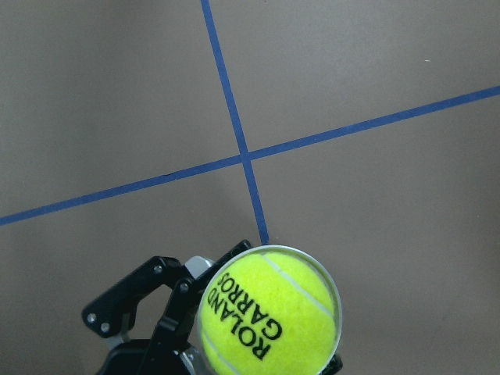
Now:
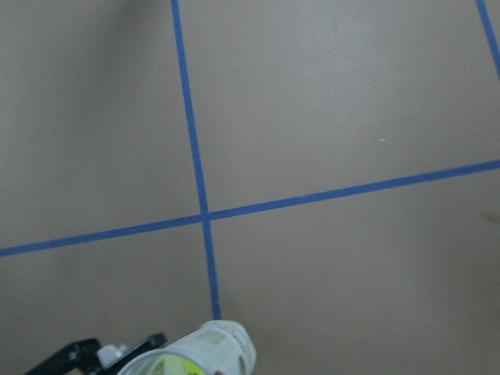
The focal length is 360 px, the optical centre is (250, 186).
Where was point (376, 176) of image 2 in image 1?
[423, 99]
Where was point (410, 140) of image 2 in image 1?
[457, 58]
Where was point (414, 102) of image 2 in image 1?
[458, 18]
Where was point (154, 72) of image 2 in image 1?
[175, 11]
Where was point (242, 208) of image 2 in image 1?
[283, 144]
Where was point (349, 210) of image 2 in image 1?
[397, 137]
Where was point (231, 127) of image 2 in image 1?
[264, 62]
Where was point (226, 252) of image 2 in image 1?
[270, 192]
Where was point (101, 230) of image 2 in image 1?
[136, 181]
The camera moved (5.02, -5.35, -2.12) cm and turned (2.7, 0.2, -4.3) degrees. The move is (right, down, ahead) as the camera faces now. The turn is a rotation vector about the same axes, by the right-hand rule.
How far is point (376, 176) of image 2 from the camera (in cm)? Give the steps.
Match in image 1: (423, 99)
Lens distortion: small
Corrected for the turn = (423, 99) rotated by (-2.7, -0.2, 4.3) degrees = (425, 130)
Parallax in x = 425 − 376 = 49 px
Pixels from centre = 425 − 250 = 175 px
Depth = (focal length × move right − pixels from centre × move ahead) / parallax = (360 × 5.02 − 175 × (-2.12)) / 49 = (1807.2 − (-371)) / 49 = 2178.2 / 49 = 44.5 cm
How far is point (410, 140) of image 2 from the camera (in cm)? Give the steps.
Match in image 1: (457, 58)
Lens distortion: small
Corrected for the turn = (457, 58) rotated by (-2.7, -0.2, 4.3) degrees = (461, 92)
Parallax in x = 461 − 410 = 51 px
Pixels from centre = 461 − 250 = 211 px
Depth = (focal length × move right − pixels from centre × move ahead) / parallax = (360 × 5.02 − 211 × (-2.12)) / 51 = (1807.2 − (-447.32)) / 51 = 2254.52 / 51 = 44.2 cm
